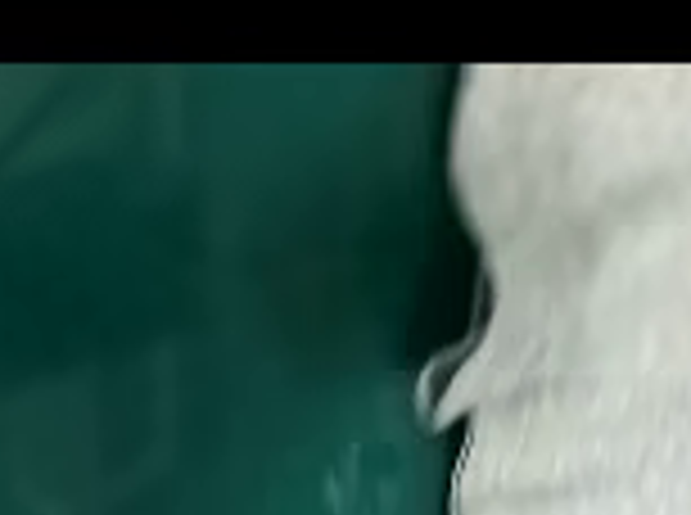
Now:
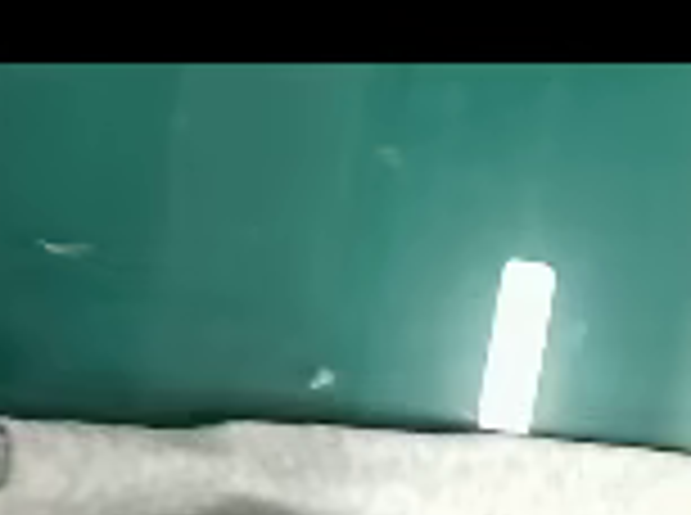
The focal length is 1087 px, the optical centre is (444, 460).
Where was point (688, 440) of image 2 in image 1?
out of view
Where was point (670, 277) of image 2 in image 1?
out of view
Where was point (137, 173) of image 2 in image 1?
out of view
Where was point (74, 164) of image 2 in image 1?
out of view
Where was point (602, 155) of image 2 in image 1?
out of view
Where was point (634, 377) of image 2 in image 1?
out of view
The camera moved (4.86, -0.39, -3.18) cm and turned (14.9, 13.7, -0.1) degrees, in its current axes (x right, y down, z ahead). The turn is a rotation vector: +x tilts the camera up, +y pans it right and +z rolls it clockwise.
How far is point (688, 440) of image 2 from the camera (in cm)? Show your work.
In image 1: out of view, so can't triangulate
Depth by eye ≈ 40.0 cm
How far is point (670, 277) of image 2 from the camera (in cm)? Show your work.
In image 1: out of view, so can't triangulate
Depth by eye ≈ 37.1 cm
